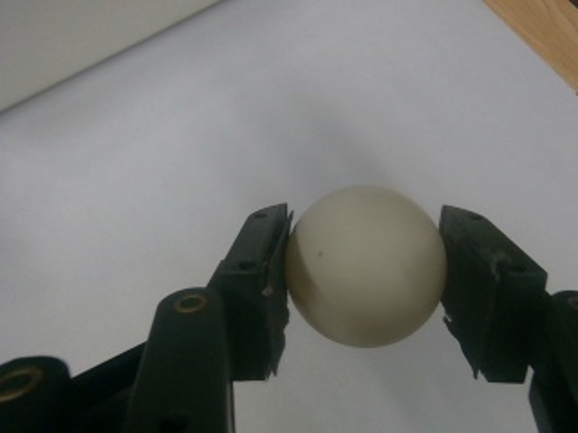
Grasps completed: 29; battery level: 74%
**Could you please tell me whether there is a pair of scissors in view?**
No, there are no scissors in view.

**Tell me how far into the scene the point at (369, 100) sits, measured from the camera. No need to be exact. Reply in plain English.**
Roughly 28 centimetres.

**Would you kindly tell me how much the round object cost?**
The photo can't show that.

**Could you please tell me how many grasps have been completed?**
29 grasps

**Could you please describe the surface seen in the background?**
It is a plain, smooth, whitish surface.

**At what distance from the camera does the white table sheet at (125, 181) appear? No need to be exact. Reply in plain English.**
Roughly 25 centimetres.

